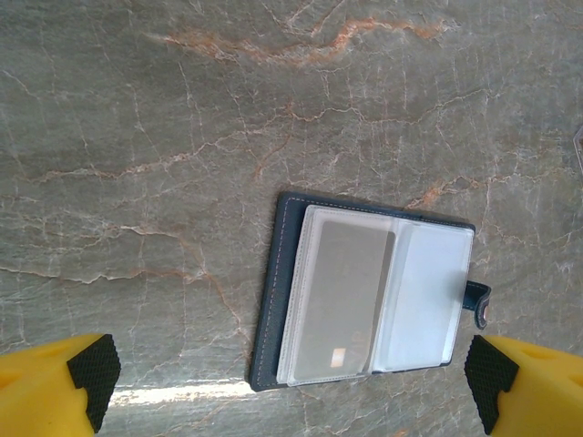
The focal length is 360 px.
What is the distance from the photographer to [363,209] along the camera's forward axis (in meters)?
0.202

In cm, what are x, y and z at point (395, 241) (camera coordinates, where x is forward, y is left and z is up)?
(21.2, -6.4, -1.3)

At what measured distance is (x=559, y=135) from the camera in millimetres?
302

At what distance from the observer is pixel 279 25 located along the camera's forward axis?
16.9 cm

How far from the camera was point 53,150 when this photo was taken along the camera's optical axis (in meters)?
0.133

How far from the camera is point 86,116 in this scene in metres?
0.136

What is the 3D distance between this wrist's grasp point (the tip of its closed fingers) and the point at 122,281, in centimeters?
9.1

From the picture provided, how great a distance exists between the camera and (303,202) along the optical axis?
183 millimetres

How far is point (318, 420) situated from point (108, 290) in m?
0.144

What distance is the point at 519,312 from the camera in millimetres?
307

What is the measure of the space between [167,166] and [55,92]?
0.047 metres

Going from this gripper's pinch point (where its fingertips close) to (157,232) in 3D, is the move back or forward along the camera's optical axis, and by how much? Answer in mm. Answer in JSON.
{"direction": "forward", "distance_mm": 61}

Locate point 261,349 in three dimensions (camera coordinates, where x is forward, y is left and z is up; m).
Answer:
(0.181, 0.013, -0.066)

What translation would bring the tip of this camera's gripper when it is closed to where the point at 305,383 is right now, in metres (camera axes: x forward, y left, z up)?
(0.098, -0.009, -0.053)

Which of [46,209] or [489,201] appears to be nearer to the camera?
[46,209]

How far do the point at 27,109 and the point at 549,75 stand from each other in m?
0.349

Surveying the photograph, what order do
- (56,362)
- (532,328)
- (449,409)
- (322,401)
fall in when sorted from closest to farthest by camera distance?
(56,362), (322,401), (449,409), (532,328)

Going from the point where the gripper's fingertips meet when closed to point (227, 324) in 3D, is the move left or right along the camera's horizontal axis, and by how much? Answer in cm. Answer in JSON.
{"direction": "left", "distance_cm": 3.1}

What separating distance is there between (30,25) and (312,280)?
0.156 metres

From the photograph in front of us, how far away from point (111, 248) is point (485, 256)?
0.257m

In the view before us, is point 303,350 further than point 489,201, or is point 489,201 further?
point 489,201

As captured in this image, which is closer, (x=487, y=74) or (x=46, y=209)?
(x=46, y=209)

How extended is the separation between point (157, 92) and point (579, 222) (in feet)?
1.273

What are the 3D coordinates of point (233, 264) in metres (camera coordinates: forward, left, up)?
(0.173, 0.026, -0.022)

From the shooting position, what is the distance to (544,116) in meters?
0.287

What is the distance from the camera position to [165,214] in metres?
0.155

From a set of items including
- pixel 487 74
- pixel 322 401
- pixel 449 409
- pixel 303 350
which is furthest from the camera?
pixel 449 409
